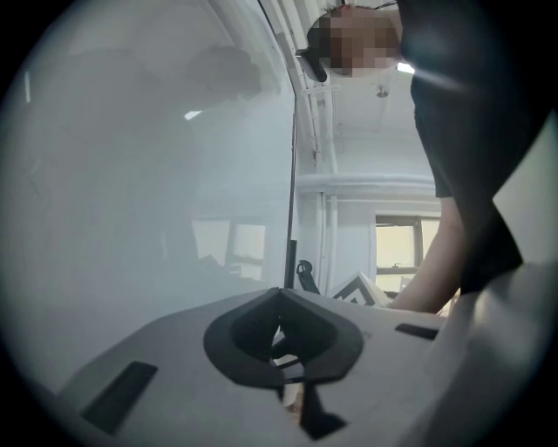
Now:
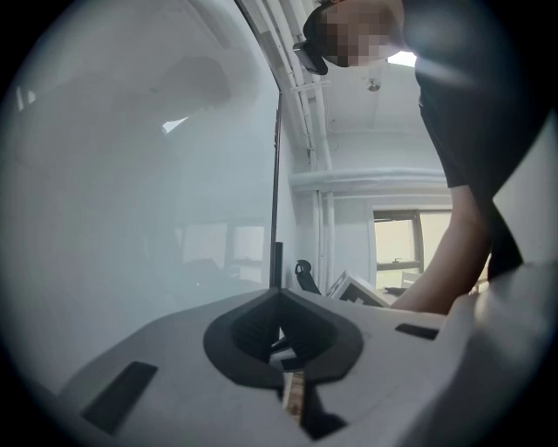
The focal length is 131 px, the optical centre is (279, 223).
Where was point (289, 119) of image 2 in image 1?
[297, 120]
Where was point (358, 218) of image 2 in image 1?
[361, 222]
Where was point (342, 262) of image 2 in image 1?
[343, 264]
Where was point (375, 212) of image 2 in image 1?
[377, 217]
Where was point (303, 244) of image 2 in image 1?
[306, 244]
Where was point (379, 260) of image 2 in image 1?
[379, 264]
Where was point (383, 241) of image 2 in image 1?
[383, 245]
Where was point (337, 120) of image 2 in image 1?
[344, 124]
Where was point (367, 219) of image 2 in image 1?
[369, 223]
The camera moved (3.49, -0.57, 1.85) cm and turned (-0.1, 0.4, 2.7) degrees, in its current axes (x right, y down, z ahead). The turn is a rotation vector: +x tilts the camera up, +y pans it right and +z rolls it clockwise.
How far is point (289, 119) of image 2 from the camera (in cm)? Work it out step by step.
In image 1: (297, 120)
Lens distortion: too large to triangulate
Depth ≈ 185.0 cm
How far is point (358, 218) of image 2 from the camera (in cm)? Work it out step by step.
In image 1: (361, 222)
Lens distortion: too large to triangulate
Depth ≈ 182.0 cm
